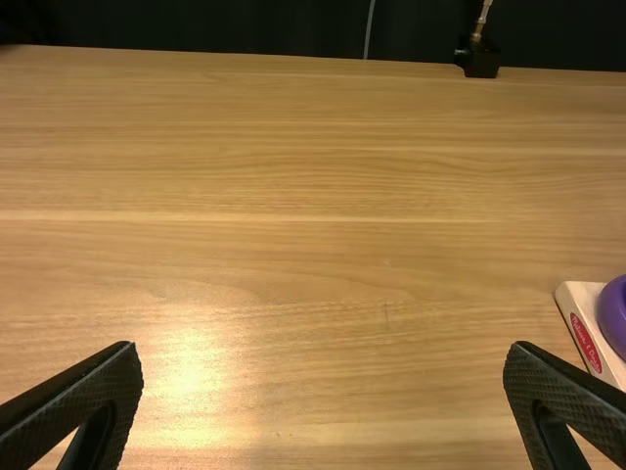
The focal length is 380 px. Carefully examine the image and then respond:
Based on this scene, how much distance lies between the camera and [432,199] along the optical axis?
33.8 centimetres

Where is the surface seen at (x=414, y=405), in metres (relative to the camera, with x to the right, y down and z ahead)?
(0.053, 0.094, 0.207)

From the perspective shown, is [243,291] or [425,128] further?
[425,128]

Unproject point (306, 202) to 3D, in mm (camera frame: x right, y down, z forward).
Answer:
(-8, -26, 324)

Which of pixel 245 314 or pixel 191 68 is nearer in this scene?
pixel 245 314

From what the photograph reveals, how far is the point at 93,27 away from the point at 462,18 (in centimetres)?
53.9

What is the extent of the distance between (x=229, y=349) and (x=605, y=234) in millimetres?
315

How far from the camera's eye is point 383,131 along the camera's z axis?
418 millimetres

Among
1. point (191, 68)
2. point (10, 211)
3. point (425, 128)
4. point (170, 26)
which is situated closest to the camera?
point (10, 211)

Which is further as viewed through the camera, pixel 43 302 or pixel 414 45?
pixel 414 45

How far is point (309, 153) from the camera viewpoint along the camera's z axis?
0.379 meters

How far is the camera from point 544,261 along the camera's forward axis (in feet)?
0.954

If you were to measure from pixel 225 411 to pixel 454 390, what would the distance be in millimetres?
126

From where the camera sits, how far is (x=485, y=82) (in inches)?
21.04

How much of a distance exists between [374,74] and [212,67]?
0.222 meters

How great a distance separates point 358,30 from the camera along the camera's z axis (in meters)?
0.561

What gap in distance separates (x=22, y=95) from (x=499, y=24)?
25.10 inches

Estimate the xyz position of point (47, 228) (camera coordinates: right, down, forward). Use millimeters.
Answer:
(-202, -3, 285)

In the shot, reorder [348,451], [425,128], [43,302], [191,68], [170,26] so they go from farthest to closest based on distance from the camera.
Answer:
[170,26] > [191,68] > [425,128] > [43,302] > [348,451]

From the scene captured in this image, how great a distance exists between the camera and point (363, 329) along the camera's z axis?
0.785ft

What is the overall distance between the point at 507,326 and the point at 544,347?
24mm

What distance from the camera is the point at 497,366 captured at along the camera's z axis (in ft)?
0.743

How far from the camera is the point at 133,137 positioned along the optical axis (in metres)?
0.382
